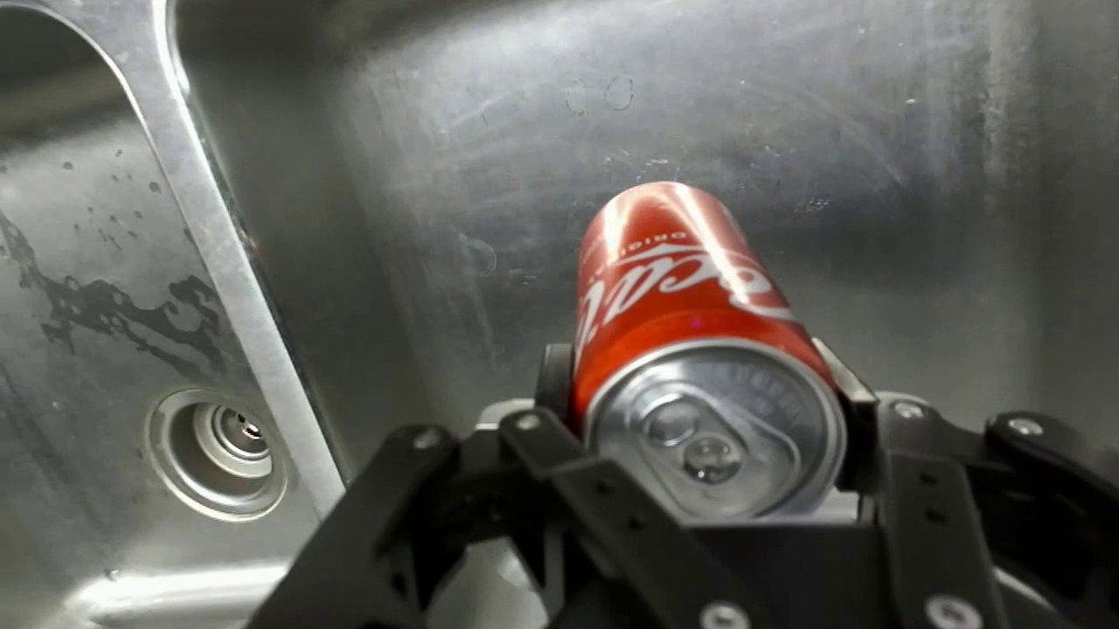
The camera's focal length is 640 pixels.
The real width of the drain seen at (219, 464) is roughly 11.3 centimeters.
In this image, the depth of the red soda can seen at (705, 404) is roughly 13.0 centimeters.
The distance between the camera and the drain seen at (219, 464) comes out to 49.9 centimeters.
